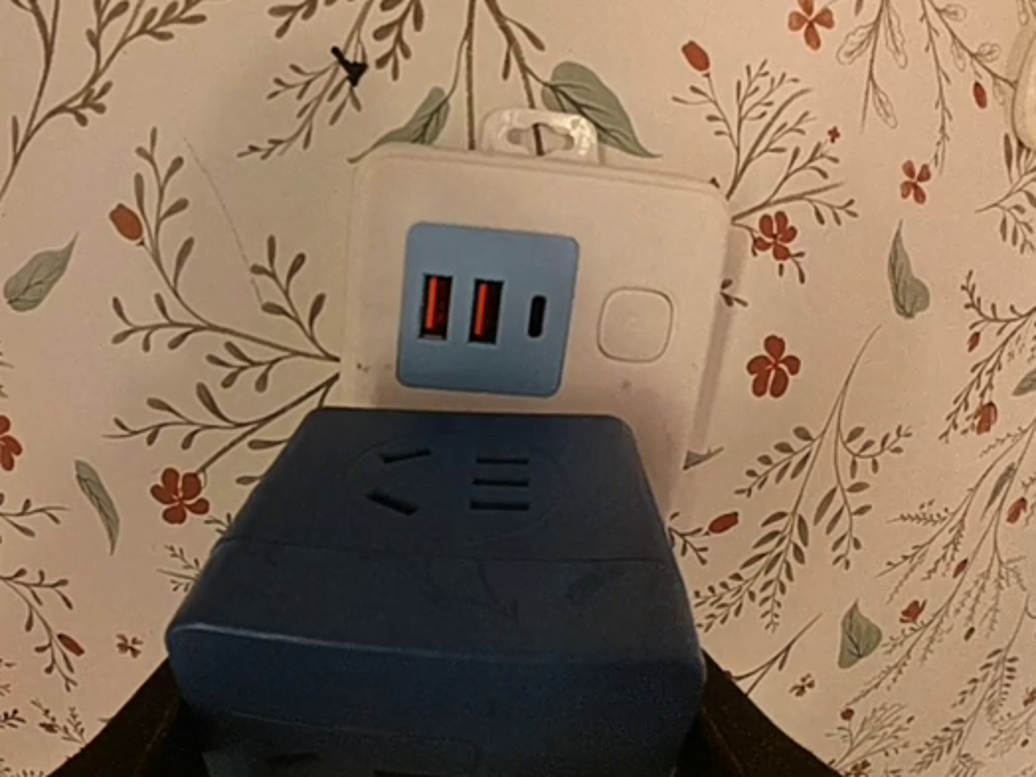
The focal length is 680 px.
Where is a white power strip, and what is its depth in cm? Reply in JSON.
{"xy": [651, 232], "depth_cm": 12.8}
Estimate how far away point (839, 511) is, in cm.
17.5
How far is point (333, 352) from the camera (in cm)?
16.8
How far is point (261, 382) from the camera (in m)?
0.170
